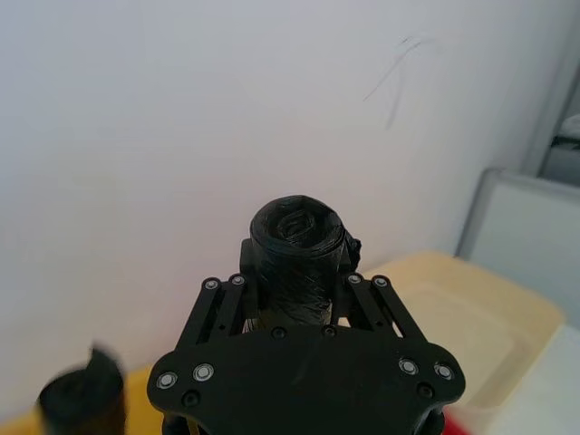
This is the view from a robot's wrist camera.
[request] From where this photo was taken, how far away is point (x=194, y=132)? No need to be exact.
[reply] approximately 35 cm
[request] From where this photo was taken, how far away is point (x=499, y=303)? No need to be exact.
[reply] approximately 64 cm
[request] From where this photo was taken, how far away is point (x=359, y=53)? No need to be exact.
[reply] approximately 42 cm
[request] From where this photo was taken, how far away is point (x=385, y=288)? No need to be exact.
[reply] approximately 15 cm
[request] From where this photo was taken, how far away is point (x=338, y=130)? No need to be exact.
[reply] approximately 46 cm
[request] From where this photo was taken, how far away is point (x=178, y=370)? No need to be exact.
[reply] approximately 10 cm
